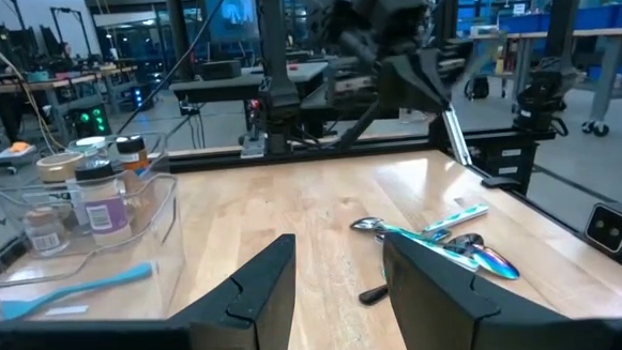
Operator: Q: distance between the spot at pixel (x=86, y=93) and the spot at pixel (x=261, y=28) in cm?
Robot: 473.7 cm
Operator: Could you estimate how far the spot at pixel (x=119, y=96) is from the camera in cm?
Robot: 488.4 cm
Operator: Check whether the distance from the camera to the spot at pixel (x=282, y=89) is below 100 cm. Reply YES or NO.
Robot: YES
